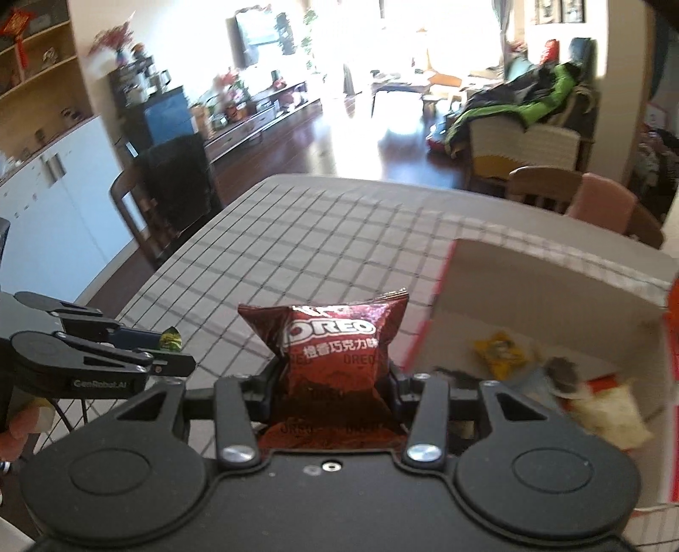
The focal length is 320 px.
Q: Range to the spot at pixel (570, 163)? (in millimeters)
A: Roughly 1360 mm from the viewpoint.
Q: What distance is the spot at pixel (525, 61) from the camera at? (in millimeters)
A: The spot at pixel (525, 61) sits about 2550 mm away.
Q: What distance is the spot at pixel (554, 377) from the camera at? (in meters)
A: Estimated at 0.239 m.
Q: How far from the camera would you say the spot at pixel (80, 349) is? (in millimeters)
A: That's 138 mm.
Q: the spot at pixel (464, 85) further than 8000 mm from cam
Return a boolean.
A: false
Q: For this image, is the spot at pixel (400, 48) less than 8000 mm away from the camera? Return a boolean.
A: true
